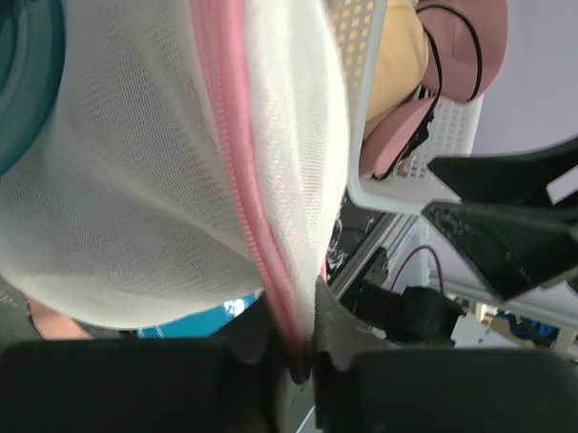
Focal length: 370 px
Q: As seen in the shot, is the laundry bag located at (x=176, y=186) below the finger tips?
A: No.
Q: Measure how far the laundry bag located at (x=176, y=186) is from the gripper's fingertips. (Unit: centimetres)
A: Roughly 6 centimetres.
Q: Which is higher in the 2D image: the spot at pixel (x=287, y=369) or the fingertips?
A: The fingertips are higher in the 2D image.
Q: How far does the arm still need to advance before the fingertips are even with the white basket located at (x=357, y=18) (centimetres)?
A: The white basket located at (x=357, y=18): 24 centimetres.
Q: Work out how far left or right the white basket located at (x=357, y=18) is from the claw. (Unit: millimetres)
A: 40 millimetres to the right.
